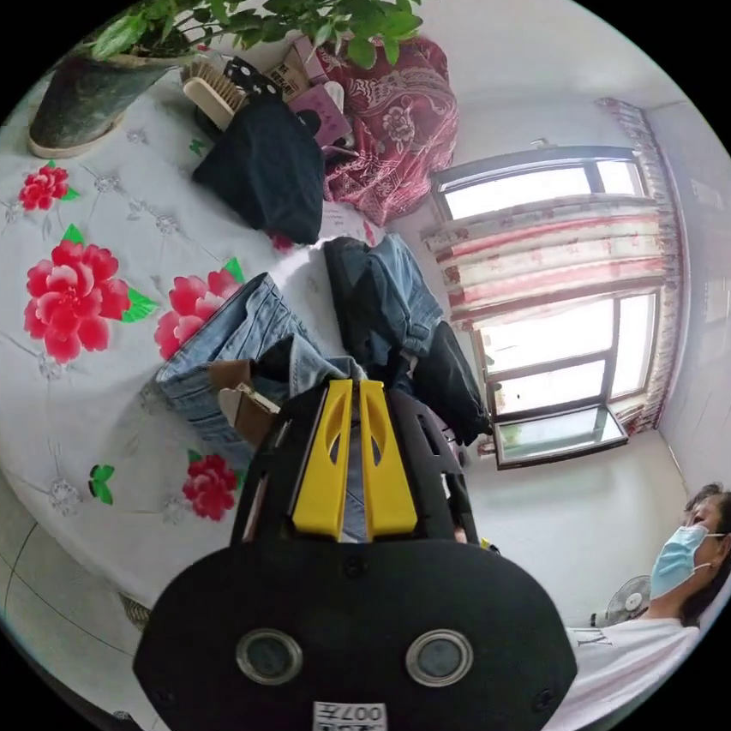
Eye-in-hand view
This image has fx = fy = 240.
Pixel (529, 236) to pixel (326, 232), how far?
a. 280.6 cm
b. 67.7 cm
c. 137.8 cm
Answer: c
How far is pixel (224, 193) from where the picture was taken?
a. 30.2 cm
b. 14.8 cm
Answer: a
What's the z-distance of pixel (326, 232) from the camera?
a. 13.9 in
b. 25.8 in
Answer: b
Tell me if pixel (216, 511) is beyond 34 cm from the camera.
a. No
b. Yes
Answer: a
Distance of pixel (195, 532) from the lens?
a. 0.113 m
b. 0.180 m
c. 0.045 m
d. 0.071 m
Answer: b
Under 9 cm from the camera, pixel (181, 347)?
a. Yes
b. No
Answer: b
